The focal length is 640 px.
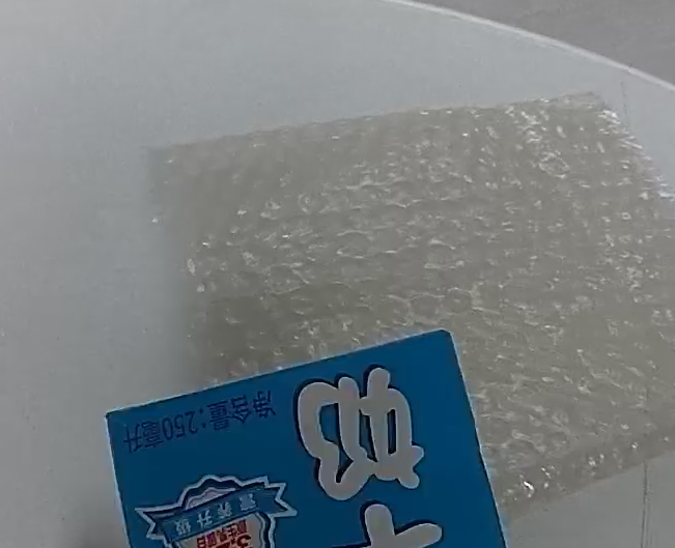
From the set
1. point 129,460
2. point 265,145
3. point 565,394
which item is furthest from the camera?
point 265,145

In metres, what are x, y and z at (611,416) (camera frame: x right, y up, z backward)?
(0.098, -0.047, -0.209)

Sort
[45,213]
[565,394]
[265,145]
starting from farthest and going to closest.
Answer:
[265,145] → [45,213] → [565,394]

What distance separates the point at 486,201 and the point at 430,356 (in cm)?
15.8

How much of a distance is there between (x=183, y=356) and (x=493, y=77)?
0.677ft

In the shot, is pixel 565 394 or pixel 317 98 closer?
pixel 565 394

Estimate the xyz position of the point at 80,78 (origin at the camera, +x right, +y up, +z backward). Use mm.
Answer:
(-121, 100, -282)

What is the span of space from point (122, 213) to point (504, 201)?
0.491 ft

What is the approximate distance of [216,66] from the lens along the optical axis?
0.29m

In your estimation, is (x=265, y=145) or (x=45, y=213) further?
(x=265, y=145)

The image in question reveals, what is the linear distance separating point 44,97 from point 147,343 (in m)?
0.15

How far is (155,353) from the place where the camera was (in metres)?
0.21

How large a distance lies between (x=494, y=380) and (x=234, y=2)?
241 millimetres

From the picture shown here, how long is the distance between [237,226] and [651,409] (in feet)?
0.55

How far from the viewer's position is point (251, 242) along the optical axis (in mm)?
233

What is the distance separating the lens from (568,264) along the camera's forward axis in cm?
24.2

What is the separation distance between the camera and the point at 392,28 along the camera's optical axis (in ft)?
1.05

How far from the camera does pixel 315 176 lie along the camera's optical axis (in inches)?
9.96

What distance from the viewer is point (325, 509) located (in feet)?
0.32

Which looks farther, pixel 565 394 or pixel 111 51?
pixel 111 51

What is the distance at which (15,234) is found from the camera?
230mm

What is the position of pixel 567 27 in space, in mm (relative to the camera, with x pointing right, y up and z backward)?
(124, 144, -323)

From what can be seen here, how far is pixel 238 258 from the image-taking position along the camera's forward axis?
0.750 feet
